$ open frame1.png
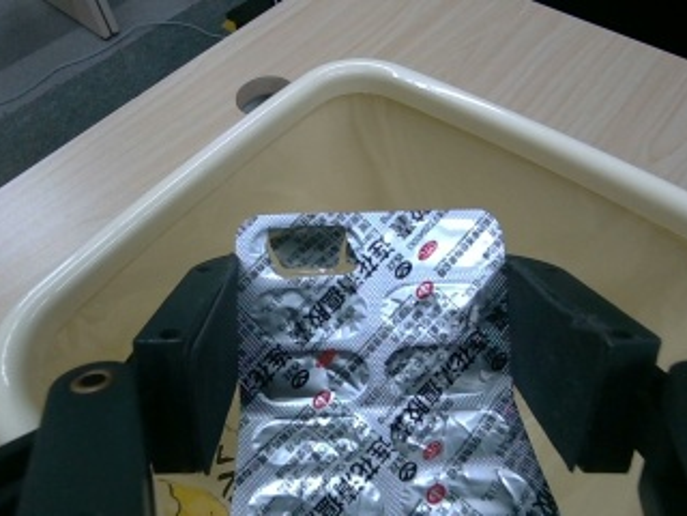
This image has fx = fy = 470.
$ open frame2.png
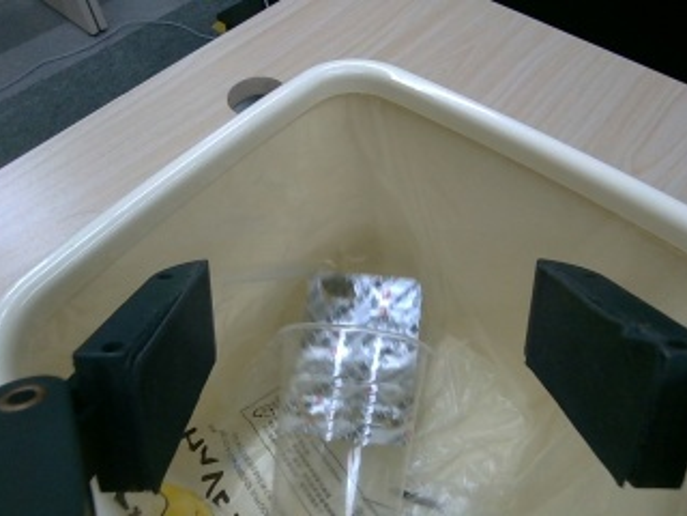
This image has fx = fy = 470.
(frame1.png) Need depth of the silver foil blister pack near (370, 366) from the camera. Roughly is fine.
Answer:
9 cm
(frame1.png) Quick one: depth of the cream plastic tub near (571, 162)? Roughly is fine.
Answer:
14 cm
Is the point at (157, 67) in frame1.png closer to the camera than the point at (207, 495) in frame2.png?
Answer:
No
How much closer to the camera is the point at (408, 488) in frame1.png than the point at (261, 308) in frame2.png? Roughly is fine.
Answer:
14 cm
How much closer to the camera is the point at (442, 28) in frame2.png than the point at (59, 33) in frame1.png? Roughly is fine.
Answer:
111 cm
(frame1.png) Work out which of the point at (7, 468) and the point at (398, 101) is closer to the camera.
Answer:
The point at (7, 468)
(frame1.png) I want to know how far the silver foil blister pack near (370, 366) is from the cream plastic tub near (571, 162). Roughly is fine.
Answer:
10 cm
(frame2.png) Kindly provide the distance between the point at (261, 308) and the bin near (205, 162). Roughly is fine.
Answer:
10 cm
